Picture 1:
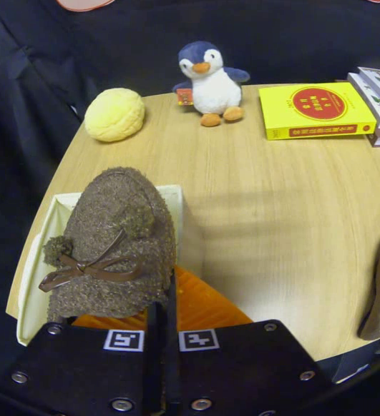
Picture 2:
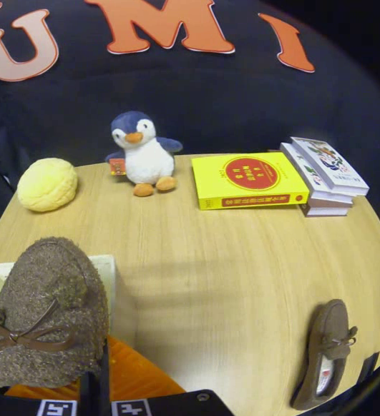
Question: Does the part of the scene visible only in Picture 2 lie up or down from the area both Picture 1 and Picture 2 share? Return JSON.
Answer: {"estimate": "up"}

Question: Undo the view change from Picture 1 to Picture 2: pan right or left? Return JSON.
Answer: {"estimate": "left"}

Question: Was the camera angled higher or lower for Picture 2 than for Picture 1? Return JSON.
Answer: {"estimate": "higher"}

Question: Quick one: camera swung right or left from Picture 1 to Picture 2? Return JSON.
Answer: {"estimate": "right"}

